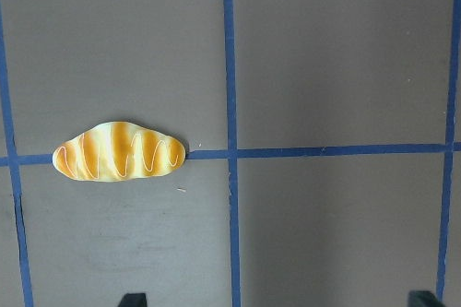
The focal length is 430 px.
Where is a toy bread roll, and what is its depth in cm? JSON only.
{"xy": [118, 153], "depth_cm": 44.3}
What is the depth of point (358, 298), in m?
0.502
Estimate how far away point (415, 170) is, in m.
0.475
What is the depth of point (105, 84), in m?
0.452
